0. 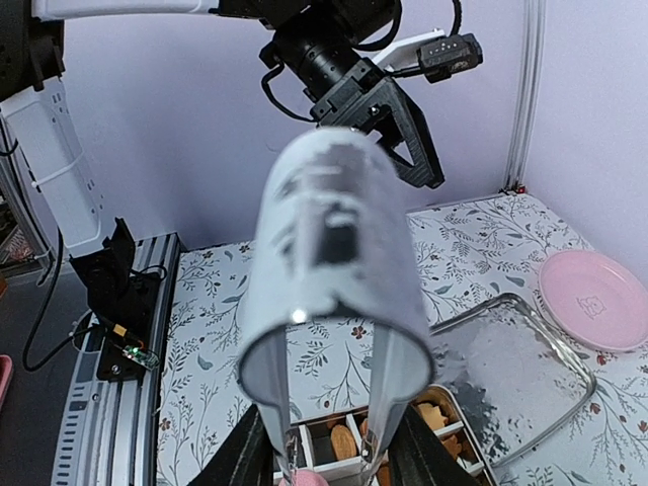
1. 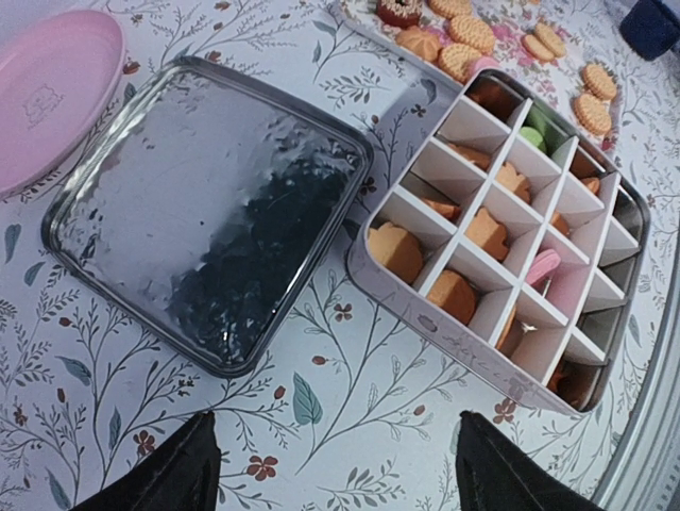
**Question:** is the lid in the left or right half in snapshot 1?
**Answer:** Left

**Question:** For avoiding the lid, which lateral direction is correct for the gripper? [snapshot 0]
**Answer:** Left

